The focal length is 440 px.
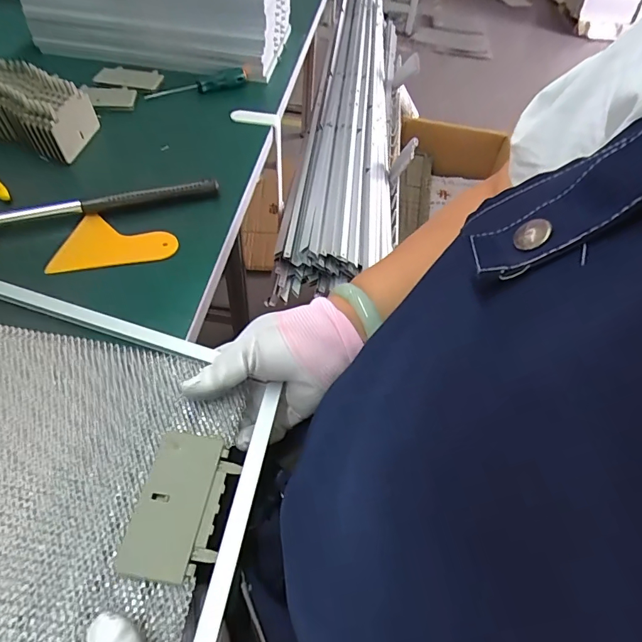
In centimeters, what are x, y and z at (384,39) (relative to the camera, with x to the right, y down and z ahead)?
(15.7, -69.0, 106.8)

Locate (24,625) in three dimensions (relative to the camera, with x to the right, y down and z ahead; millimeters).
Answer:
(-158, 163, 232)

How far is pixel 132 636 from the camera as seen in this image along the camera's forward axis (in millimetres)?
219

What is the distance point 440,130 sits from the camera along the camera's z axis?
101.1 cm

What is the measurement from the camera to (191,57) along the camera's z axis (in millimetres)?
614

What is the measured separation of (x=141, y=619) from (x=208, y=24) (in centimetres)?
64.9

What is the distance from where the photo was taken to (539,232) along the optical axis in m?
0.166

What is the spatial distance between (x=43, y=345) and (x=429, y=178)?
92.1 cm

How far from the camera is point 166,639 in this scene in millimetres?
233

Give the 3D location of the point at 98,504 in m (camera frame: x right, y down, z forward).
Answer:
(-0.138, 0.114, 0.269)

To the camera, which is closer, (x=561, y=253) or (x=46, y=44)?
(x=561, y=253)

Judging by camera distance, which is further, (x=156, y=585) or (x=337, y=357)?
(x=337, y=357)

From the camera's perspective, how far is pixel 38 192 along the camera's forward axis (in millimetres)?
591

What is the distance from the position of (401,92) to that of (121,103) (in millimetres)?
679

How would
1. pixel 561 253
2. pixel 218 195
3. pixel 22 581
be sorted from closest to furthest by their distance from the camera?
pixel 561 253
pixel 22 581
pixel 218 195

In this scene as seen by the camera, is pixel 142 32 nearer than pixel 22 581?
No

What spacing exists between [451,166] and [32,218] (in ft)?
2.969

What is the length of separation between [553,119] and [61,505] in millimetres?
366

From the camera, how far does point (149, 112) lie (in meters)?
0.587

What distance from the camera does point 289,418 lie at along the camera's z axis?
0.341 meters

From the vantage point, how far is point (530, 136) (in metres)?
0.251

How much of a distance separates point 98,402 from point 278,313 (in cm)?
14.2

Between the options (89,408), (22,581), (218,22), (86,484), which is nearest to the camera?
(22,581)
